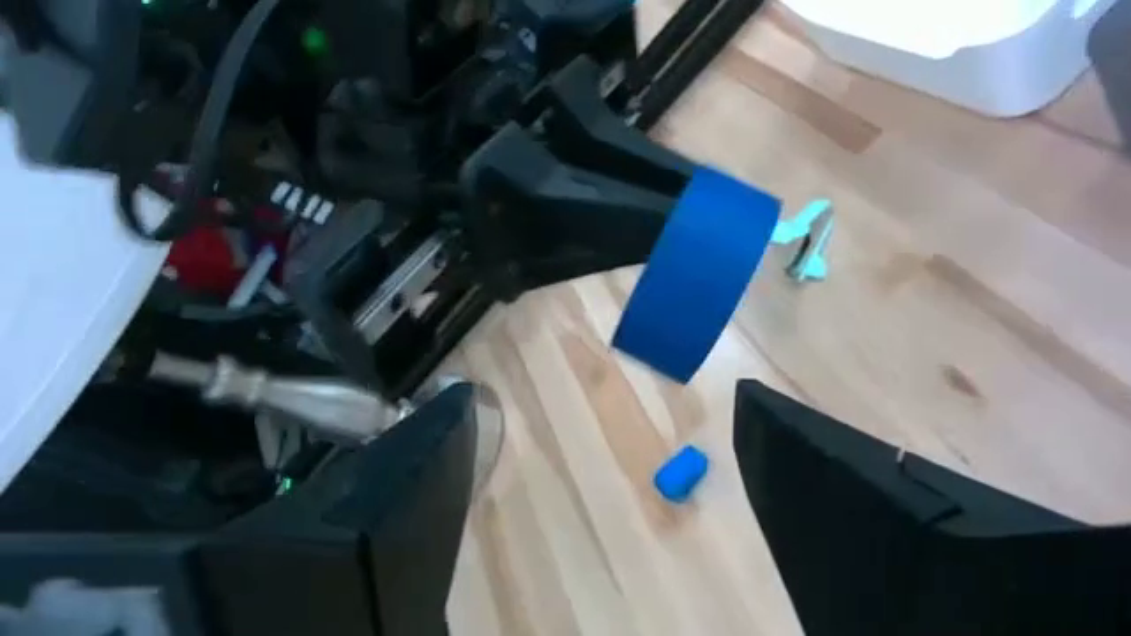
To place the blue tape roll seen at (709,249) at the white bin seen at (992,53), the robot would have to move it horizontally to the right in the image.
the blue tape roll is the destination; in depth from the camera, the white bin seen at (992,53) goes closer
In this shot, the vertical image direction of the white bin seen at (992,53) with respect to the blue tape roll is up.
